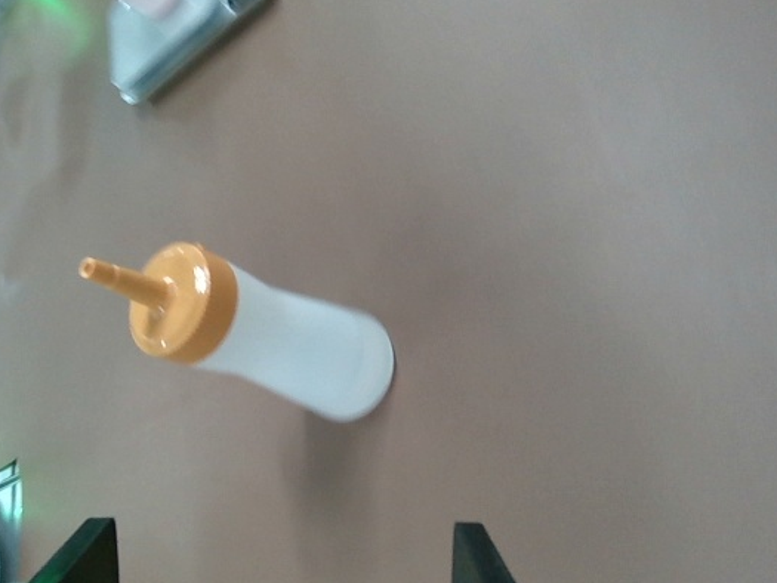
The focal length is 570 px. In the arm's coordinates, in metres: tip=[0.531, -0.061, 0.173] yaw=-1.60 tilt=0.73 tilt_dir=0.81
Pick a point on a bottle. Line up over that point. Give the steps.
Bottle: pixel (203, 314)
Going straight down, the gripper lands at: (490, 529)
Offset right in the image ~ -0.062 m
Offset up in the image ~ 0.087 m
Image right, in the arm's axes = (cos(yaw), sin(yaw)) = (cos(-1.60), sin(-1.60)) = (-0.029, -1.000)
Image up, in the arm's axes = (-sin(yaw), cos(yaw)) = (1.000, -0.029)
Move = offset right * image right + offset up * image up = -0.062 * (-0.029, -1.000) + 0.087 * (1.000, -0.029) = (0.089, 0.059) m
New position = tip + move = (0.531, -0.061) + (0.089, 0.059) = (0.620, -0.002) m
Length of the move = sqrt(0.089**2 + 0.059**2) = 0.107 m
Lined up before the move (within 0.02 m)? 0.107 >= 0.02, so no
